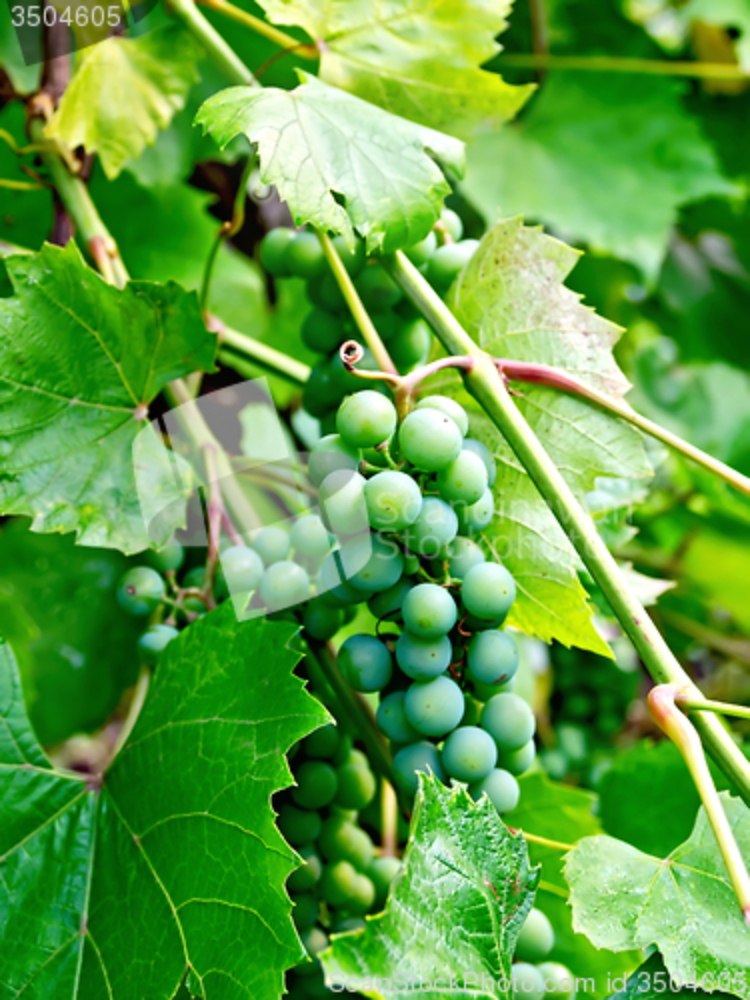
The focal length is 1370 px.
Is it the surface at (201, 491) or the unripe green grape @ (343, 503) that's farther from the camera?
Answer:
the surface at (201, 491)
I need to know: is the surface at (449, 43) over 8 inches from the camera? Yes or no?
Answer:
yes
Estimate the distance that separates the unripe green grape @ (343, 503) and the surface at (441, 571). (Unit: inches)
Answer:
1.3 inches
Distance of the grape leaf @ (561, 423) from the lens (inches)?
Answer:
12.9 inches
